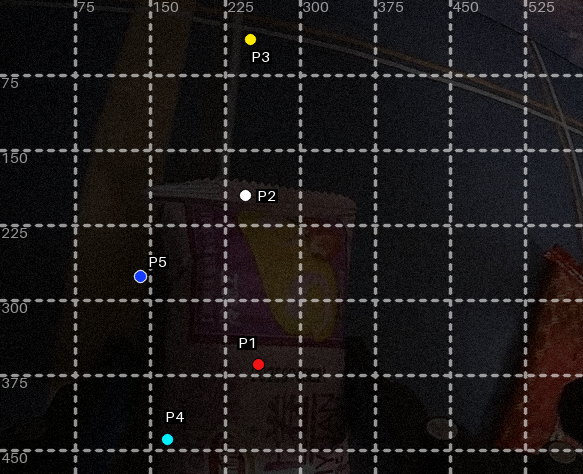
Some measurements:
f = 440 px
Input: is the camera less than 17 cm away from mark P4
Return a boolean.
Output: True
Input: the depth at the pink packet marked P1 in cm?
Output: Approximately 9.6 cm
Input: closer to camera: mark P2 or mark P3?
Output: Mark P2
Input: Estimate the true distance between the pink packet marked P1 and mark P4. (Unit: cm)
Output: Approximately 2.8 cm
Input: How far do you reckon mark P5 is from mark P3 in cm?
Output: Approximately 10.9 cm
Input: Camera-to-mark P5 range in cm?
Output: Approximately 12.5 cm
